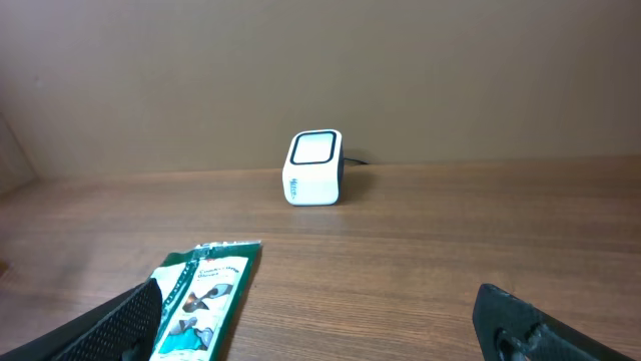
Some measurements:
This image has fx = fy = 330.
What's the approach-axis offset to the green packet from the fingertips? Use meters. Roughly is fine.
0.22 meters
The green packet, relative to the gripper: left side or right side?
left
